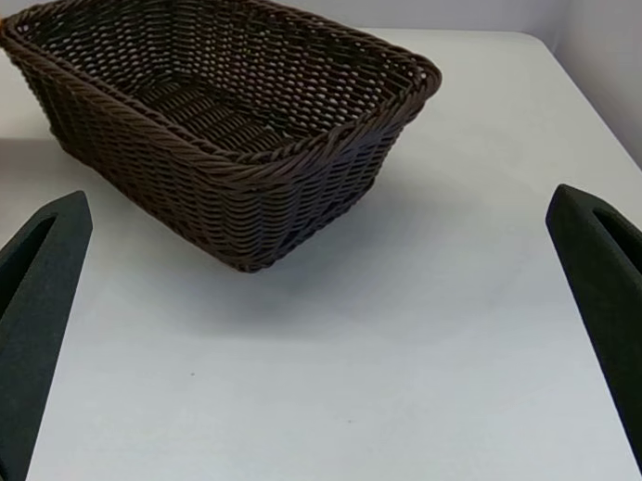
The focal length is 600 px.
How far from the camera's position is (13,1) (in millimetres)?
665

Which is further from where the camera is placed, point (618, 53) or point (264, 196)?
point (618, 53)

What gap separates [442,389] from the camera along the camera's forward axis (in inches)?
12.01

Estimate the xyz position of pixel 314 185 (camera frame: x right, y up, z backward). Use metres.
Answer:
(-0.005, 0.031, -0.345)

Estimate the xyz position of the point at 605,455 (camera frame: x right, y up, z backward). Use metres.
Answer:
(0.126, -0.096, -0.282)

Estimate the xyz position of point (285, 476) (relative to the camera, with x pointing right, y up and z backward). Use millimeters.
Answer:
(-16, -103, -262)

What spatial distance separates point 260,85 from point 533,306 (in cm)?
27.7

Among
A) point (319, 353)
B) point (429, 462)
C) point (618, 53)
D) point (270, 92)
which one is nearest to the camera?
point (429, 462)

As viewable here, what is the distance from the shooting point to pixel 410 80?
1.330 feet

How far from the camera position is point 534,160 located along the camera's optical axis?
489 millimetres

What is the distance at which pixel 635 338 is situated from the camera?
0.097 metres

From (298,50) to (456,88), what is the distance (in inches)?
7.80

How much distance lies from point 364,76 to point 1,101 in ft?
1.135

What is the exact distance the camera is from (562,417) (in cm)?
29.7

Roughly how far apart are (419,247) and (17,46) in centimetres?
30.2

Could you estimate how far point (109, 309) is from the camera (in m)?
0.333

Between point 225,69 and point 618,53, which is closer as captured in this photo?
point 225,69

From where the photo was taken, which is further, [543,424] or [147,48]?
[147,48]

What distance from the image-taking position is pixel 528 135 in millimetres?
520

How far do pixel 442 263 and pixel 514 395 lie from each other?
10.0cm

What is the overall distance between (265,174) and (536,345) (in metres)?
0.171

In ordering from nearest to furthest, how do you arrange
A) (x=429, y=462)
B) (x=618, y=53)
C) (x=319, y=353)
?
(x=429, y=462) < (x=319, y=353) < (x=618, y=53)

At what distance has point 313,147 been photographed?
321 millimetres
